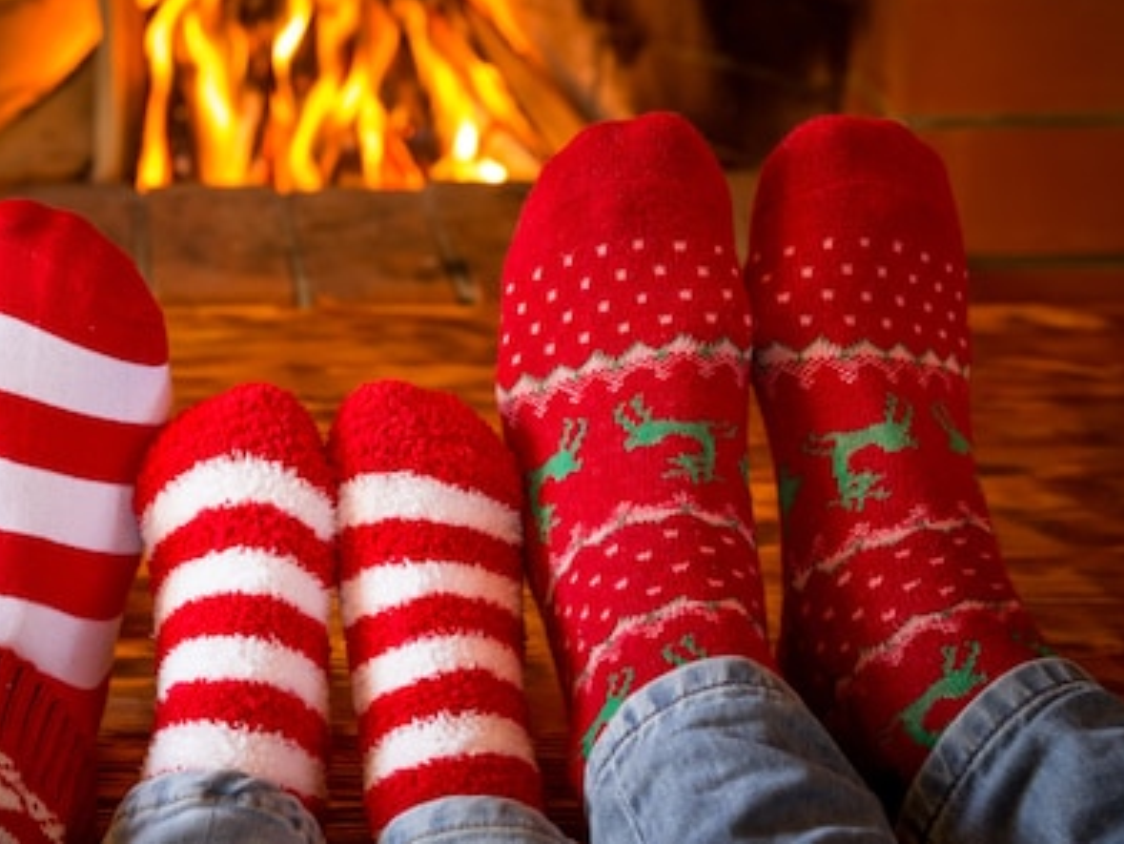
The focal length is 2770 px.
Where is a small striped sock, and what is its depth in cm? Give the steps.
Pixel: (47, 442)
Edge pixels: (47, 207), (81, 728)
Apparent size = √((81 - 47)² + (728 - 207)²) = 522 px
Actual size ≈ 20.6 cm
Distance from the camera = focal length × actual size / apparent size = 2770 × 20.6 / 522 = 109.3 cm
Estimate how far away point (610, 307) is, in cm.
112.7
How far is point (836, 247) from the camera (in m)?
1.143
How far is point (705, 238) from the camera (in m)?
1.141
